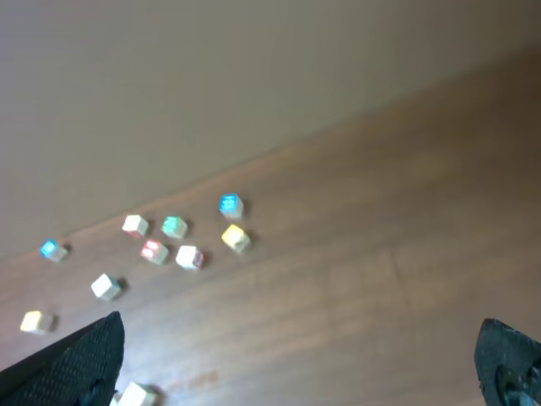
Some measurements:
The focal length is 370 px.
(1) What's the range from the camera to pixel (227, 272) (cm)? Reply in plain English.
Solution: The range from the camera to pixel (227, 272) is 61.9 centimetres.
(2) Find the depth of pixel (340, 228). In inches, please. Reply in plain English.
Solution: From the viewpoint of this photo, pixel (340, 228) is 23.2 inches away.
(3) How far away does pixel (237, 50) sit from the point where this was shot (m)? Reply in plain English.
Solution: The z-distance from the camera to pixel (237, 50) is 0.570 metres.
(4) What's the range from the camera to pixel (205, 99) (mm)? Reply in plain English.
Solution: The depth of pixel (205, 99) is 628 millimetres.
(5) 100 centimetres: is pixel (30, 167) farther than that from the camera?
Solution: No
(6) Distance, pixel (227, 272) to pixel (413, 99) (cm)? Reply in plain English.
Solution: The distance from pixel (227, 272) to pixel (413, 99) is 47.8 centimetres.
